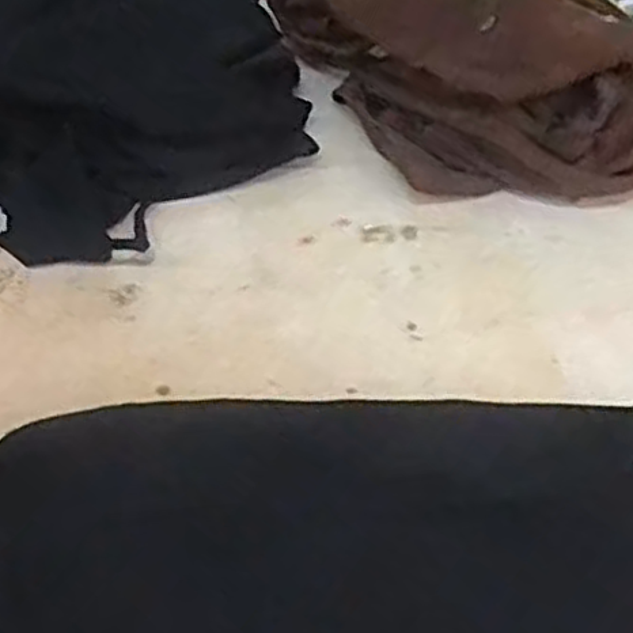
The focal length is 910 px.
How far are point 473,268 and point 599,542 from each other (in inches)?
8.66

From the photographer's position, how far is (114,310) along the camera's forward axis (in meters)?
0.582

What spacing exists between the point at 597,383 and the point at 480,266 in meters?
0.111

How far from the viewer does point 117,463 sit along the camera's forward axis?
466 mm

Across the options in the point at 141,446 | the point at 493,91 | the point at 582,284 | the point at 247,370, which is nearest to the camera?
the point at 141,446

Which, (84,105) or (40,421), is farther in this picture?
(84,105)

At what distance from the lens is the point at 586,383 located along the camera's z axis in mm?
568

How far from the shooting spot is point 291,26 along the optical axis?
33.00 inches

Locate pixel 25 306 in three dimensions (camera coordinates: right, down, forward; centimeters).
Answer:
(-19.2, -0.6, 58.5)

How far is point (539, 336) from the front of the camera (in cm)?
59.0

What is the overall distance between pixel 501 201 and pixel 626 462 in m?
0.248

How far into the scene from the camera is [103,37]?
0.720 m

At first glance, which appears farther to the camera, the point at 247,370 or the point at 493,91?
the point at 493,91

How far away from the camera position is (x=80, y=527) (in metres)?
0.435

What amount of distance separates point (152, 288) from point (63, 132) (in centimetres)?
16.5

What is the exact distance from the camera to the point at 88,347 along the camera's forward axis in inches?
21.98

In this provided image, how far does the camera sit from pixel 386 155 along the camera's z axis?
0.724 meters

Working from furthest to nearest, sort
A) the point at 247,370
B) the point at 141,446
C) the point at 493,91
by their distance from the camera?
the point at 493,91
the point at 247,370
the point at 141,446

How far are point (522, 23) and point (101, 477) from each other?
457 mm

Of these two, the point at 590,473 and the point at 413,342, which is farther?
the point at 413,342

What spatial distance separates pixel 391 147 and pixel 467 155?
0.203ft

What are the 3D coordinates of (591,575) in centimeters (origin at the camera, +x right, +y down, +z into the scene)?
(12.8, 12.1, 45.2)

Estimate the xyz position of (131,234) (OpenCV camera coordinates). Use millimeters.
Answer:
(-130, -58, 629)
